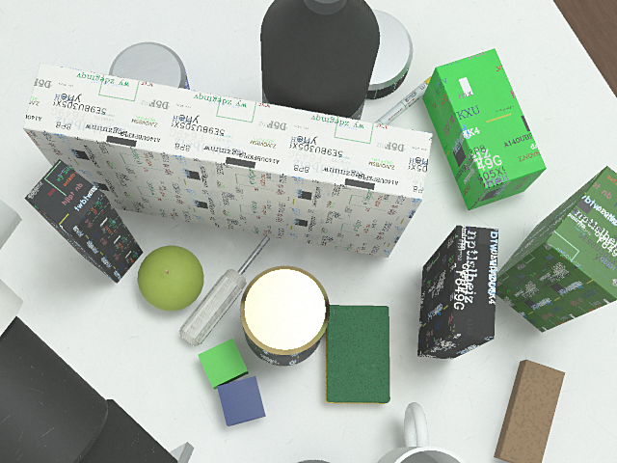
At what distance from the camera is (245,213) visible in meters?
0.799

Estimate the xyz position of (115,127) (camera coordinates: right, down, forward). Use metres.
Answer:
(-0.142, -0.076, 0.670)

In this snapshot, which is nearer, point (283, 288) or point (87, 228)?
point (87, 228)

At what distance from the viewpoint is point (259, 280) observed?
0.748 metres

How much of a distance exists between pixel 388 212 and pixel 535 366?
0.228 m

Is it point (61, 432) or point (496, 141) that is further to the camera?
point (496, 141)

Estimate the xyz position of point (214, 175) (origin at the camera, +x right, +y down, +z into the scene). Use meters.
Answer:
(-0.072, -0.043, 0.699)

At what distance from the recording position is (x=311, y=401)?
2.740 ft

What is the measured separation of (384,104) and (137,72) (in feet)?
0.844

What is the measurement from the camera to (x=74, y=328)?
0.843 meters

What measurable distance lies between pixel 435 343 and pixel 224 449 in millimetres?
220

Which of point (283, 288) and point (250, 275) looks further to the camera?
point (250, 275)

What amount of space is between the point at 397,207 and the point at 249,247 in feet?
0.697

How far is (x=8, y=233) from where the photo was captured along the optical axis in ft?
1.371

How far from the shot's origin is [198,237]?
0.867 m

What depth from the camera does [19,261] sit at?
2.806 feet

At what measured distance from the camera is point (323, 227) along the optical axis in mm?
797
